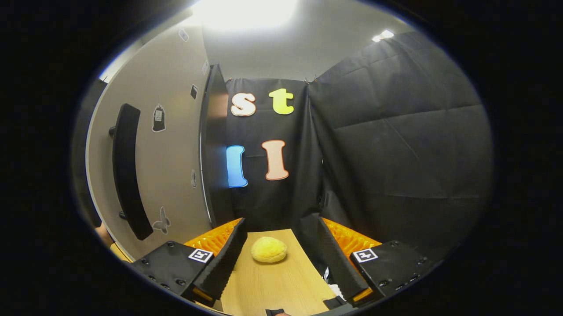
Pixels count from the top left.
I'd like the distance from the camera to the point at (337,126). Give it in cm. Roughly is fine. 73 cm
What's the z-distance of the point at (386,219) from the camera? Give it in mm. 425 mm
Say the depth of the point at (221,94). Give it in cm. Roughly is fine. 50 cm
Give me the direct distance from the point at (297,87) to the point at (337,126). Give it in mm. 564 mm
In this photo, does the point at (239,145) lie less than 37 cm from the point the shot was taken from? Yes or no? no
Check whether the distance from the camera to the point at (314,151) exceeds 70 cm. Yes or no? yes
